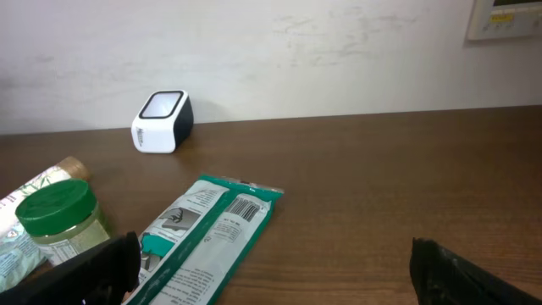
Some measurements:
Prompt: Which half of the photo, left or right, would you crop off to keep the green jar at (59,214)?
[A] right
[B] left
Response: [A]

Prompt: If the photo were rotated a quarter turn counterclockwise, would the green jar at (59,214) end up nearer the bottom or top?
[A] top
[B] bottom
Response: [B]

